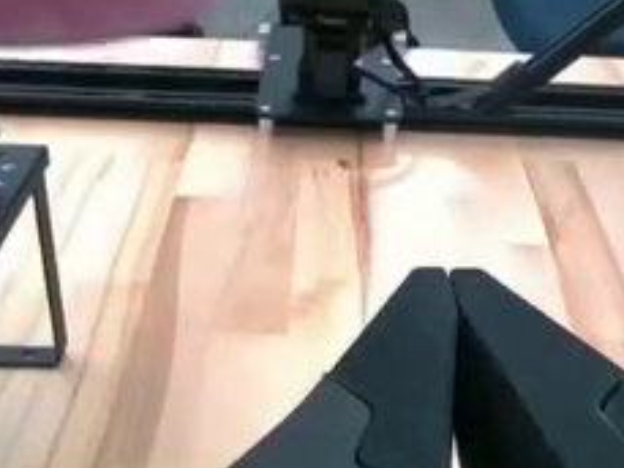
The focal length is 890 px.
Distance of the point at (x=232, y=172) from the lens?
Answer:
71.2 cm.
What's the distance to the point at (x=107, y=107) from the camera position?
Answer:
78.3 cm.
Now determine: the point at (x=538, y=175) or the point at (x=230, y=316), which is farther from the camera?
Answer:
The point at (x=538, y=175).
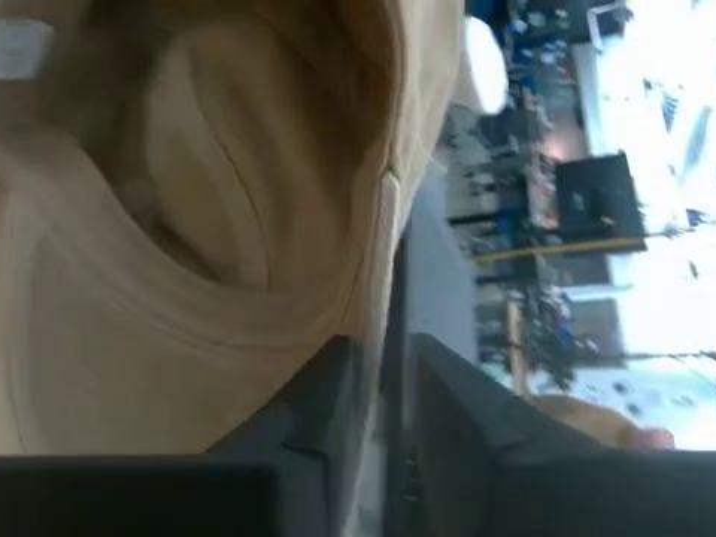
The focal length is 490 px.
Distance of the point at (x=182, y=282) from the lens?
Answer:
20.4 cm.
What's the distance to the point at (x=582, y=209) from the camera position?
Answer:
274.4 cm.
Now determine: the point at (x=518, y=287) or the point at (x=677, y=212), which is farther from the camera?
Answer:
The point at (x=677, y=212).
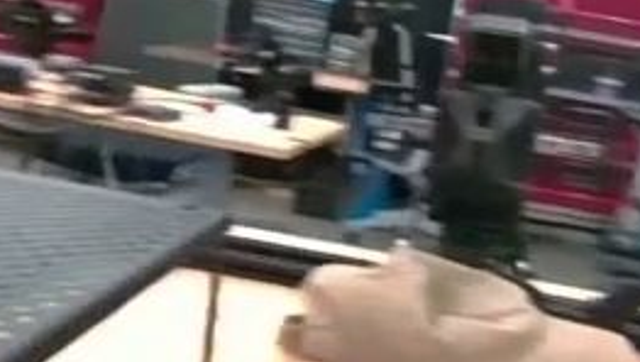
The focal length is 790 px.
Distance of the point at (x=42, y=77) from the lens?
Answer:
257.7 cm.
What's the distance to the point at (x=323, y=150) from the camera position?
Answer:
263.0 cm.
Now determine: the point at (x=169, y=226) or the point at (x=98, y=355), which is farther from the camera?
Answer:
The point at (x=98, y=355).
